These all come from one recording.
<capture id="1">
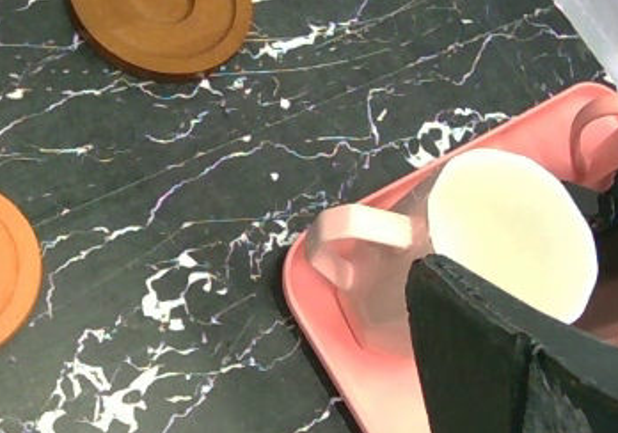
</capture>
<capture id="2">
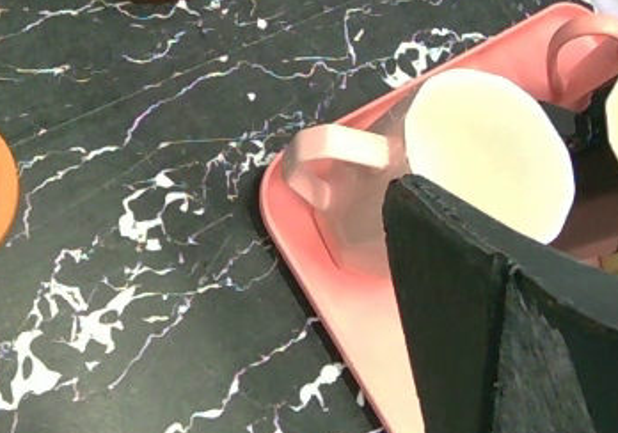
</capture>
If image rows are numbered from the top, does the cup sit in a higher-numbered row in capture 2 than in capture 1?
no

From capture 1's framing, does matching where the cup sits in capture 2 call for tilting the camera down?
yes

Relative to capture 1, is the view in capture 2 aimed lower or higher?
lower

